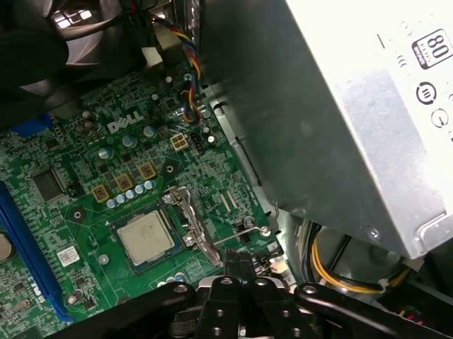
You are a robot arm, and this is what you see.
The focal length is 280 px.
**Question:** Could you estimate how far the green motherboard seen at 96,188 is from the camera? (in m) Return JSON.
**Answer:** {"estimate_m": 0.201}

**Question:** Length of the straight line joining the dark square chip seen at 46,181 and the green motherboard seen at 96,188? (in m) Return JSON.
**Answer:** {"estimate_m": 0.037}

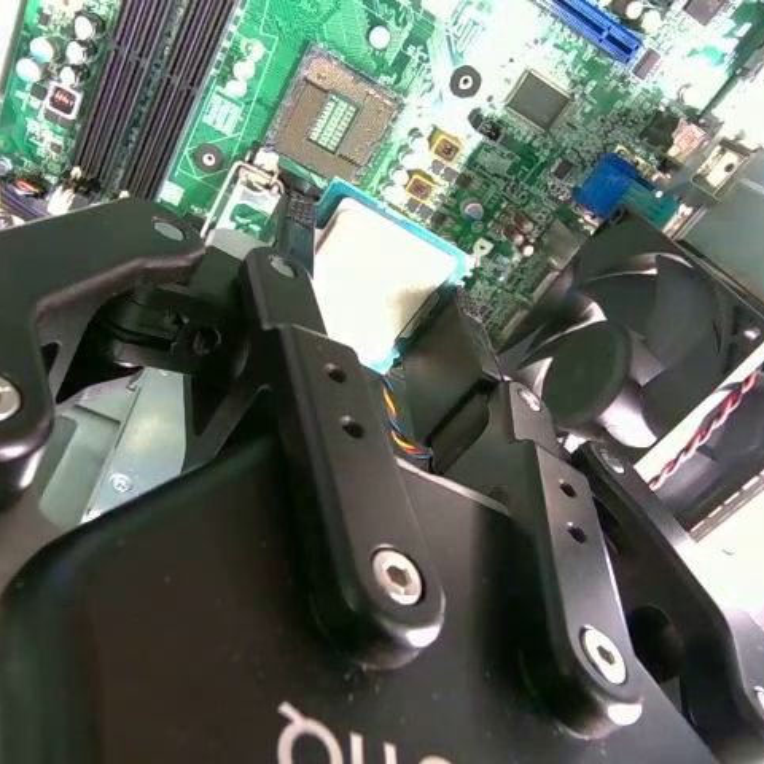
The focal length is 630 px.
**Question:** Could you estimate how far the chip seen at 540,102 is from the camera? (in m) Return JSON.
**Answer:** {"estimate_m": 0.244}

